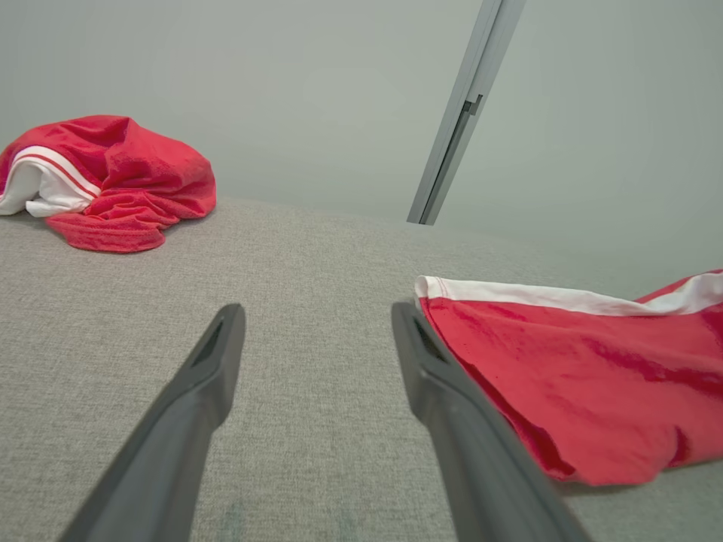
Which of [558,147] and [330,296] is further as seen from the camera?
[558,147]

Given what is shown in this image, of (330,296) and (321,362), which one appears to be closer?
(321,362)

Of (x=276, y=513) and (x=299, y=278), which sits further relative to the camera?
(x=299, y=278)

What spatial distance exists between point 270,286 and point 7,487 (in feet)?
0.592

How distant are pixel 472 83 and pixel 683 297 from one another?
49.7cm

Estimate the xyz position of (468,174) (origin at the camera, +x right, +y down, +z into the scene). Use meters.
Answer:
(0.210, -0.191, 0.770)

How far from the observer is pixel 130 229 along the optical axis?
0.267 metres

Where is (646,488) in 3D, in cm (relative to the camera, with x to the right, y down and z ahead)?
(16.5, 12.6, 21.6)

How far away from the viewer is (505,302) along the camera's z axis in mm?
294

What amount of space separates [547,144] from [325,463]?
76.9cm

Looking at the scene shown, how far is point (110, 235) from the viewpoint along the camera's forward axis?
0.850 feet

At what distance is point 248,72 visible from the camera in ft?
1.971

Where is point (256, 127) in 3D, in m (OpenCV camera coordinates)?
(-0.185, -0.251, 0.647)

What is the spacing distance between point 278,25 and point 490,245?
1.526 feet

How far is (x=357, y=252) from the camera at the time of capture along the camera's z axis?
1.155 ft

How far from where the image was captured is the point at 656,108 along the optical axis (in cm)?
74.2

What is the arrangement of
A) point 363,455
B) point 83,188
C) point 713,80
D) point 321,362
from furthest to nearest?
1. point 713,80
2. point 83,188
3. point 321,362
4. point 363,455

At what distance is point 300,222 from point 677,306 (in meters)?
0.353

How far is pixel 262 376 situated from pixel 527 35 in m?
0.714

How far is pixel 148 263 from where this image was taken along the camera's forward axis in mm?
263

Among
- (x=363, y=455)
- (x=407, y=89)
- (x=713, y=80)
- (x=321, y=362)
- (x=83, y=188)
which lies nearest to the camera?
(x=363, y=455)

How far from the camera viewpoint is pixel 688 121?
765mm

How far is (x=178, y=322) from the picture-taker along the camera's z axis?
22.1 cm
